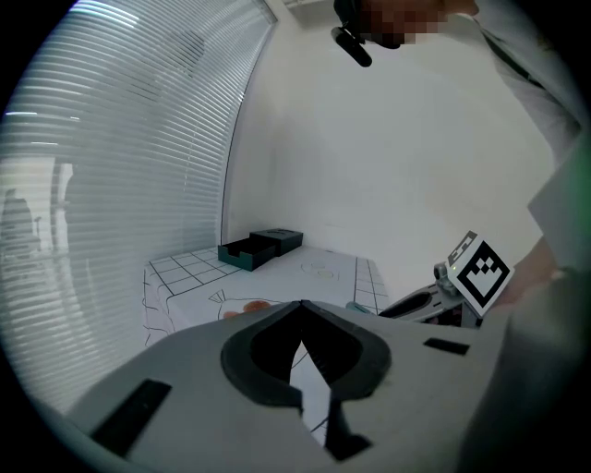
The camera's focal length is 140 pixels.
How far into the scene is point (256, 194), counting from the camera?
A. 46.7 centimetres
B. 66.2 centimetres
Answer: B.
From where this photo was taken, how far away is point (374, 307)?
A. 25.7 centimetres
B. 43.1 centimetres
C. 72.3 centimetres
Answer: A.
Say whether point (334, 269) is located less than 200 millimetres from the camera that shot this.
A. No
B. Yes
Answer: A.
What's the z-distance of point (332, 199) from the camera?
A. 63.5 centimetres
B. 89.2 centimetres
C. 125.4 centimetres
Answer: A.
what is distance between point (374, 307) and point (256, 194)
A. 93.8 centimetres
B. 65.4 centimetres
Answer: B.
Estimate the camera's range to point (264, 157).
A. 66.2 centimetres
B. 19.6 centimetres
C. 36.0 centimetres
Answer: A.
